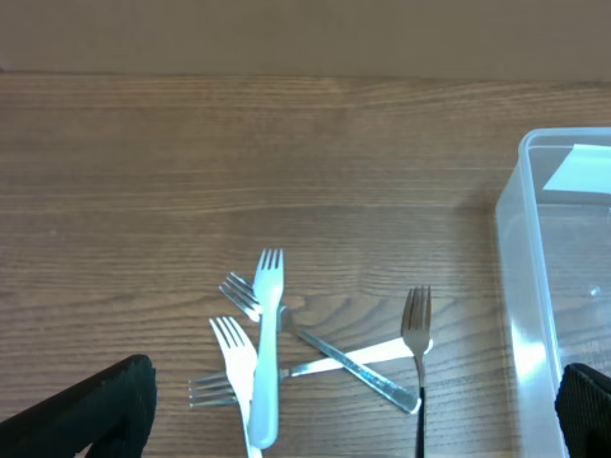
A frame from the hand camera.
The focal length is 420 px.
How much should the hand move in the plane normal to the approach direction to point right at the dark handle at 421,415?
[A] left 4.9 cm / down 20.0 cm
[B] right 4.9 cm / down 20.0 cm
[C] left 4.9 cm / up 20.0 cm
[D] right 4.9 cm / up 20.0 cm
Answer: [B]
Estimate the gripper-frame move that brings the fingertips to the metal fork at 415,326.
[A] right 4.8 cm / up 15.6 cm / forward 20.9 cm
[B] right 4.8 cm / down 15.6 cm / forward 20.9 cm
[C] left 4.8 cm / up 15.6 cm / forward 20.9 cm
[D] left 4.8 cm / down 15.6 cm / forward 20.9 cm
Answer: [B]
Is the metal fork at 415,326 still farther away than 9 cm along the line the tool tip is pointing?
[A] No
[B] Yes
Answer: [B]
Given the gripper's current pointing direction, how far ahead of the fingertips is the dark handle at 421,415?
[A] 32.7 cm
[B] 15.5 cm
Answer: [B]
